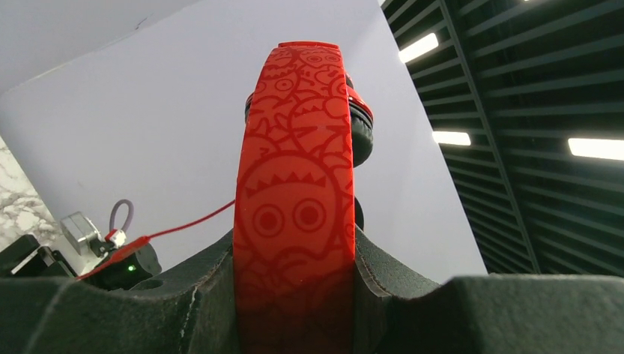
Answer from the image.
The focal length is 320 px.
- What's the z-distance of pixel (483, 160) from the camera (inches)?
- about 106.9 in
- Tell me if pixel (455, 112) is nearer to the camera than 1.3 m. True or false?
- false
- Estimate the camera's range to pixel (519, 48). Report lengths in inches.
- about 75.5 in
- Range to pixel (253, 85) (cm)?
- about 79.4 cm
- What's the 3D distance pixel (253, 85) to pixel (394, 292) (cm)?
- about 78.6 cm
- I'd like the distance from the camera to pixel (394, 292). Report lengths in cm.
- about 6.5 cm
